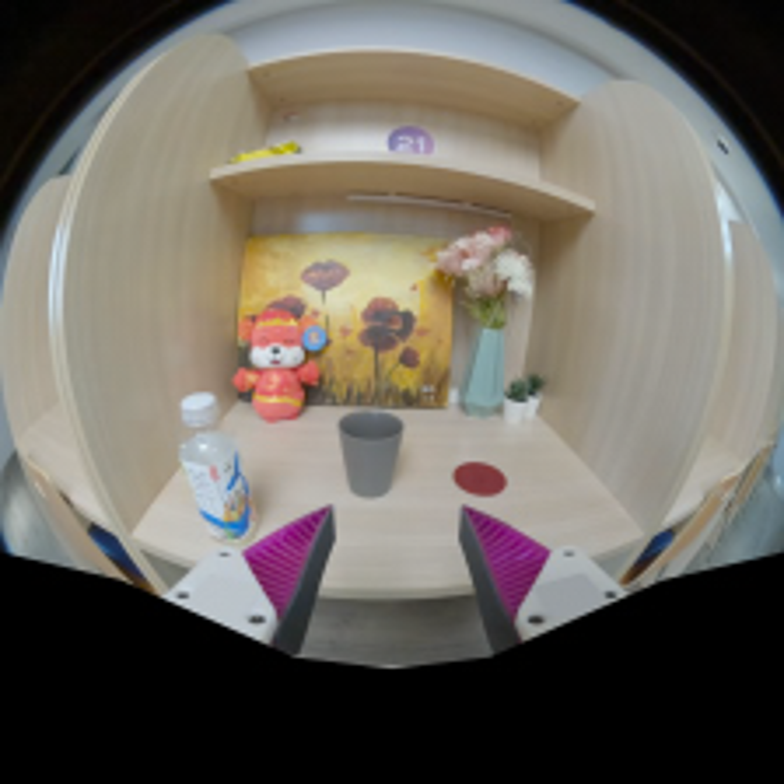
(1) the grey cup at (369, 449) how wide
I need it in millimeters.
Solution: 67 millimeters
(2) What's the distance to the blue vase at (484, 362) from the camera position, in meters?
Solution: 0.636 meters
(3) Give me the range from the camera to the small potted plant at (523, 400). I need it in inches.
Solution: 25.6 inches
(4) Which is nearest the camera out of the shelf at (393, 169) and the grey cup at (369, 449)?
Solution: the grey cup
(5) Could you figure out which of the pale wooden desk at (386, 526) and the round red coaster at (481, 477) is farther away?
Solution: the round red coaster
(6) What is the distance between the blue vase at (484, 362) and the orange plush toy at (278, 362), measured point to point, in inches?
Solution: 16.7 inches
